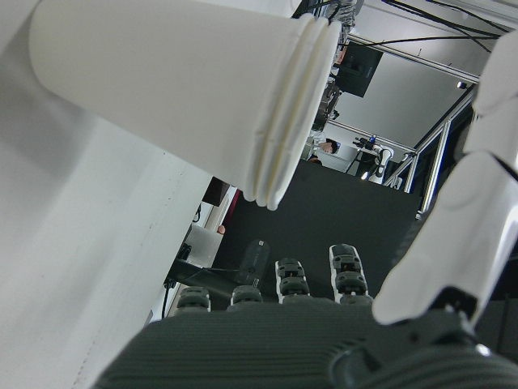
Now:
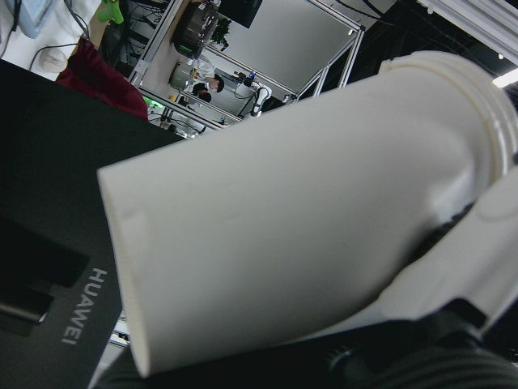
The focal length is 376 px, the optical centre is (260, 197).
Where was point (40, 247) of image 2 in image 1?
[314, 285]
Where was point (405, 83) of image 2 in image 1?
out of view
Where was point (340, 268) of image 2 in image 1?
out of view
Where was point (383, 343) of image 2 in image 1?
on the gripper
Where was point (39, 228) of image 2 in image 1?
[312, 270]
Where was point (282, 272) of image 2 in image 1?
out of view
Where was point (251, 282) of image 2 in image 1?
out of view
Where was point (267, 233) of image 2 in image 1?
out of view
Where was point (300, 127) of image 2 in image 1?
out of view
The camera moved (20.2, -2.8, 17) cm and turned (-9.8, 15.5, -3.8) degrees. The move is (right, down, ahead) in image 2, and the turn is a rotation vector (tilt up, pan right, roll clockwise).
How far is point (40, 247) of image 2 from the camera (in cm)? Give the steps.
In image 1: (314, 285)
Lens distortion: small
With the camera's turn undone = (314, 285) rotated by (9.8, -15.5, 3.8) degrees = (208, 219)
Parallax in x = 208 - 40 = 168 px
Pixels from centre = 208 - 260 = -52 px
Depth = (focal length × move right - pixels from centre × move ahead) / parallax = (376 × 20.2 - (-52) × 17) / 168 = (7595.2 - (-884)) / 168 = 8479.2 / 168 = 50.5 cm
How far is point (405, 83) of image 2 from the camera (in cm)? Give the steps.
In image 1: out of view, so can't triangulate
Estimated depth ≈ 13.0 cm
